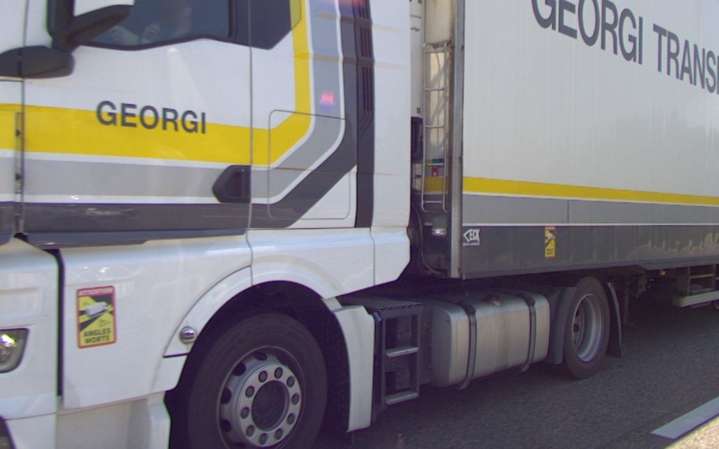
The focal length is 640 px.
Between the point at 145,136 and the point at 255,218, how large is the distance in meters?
0.72

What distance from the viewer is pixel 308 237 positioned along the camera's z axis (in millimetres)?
3617

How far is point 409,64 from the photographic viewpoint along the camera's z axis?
4.09 meters

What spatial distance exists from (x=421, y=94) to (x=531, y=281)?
254cm

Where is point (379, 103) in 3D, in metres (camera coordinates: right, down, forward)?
(0.11, -0.71, 3.86)

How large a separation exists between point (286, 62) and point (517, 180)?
7.21 feet

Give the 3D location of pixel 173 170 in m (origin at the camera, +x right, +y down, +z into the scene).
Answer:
(-0.89, -0.25, 2.97)

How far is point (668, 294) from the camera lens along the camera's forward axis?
27.4 ft

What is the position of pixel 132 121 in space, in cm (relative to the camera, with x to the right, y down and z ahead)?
(-107, -47, 292)

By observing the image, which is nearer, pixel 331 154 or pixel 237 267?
pixel 237 267

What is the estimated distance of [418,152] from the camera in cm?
414

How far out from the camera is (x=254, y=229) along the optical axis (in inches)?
128

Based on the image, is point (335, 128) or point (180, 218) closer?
point (180, 218)

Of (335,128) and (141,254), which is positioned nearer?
(141,254)

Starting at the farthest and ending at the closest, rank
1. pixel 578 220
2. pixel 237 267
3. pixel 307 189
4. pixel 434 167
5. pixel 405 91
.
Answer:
pixel 578 220
pixel 434 167
pixel 405 91
pixel 307 189
pixel 237 267

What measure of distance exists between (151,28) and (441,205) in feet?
8.40

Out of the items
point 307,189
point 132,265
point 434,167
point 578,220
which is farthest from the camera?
point 578,220

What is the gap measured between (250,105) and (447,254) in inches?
70.1

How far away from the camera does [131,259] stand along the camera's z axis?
296 centimetres

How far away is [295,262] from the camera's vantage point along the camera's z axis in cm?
347

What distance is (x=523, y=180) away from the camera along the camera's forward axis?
193 inches

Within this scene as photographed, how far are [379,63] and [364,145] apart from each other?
1.69 feet

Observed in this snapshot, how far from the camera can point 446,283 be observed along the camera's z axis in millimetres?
5699
